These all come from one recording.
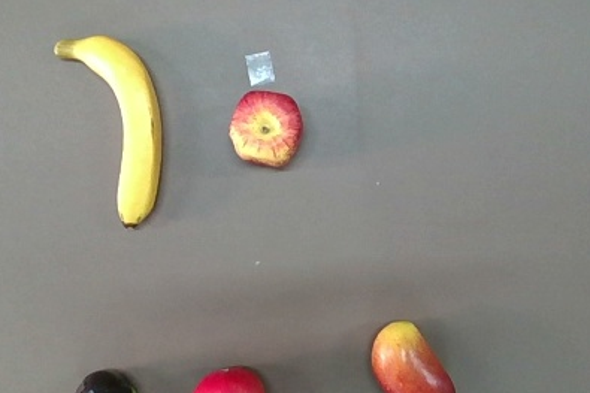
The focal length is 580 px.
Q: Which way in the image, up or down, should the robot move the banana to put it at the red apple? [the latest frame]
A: Down
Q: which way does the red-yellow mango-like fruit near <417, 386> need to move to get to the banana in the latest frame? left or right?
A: Left
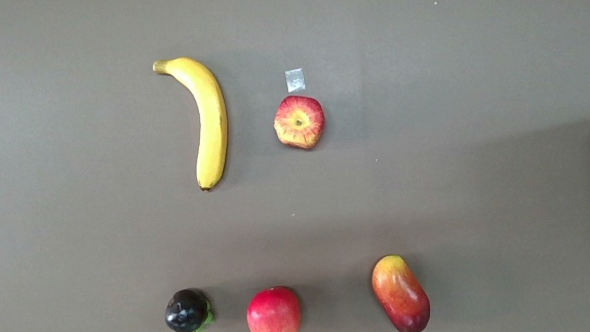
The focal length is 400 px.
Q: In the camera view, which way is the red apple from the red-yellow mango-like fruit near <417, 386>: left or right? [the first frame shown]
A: Left
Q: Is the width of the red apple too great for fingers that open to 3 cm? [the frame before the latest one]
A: Yes
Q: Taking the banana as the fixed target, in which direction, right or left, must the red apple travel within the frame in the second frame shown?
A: Left
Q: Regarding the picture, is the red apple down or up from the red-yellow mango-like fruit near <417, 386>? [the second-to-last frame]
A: Up
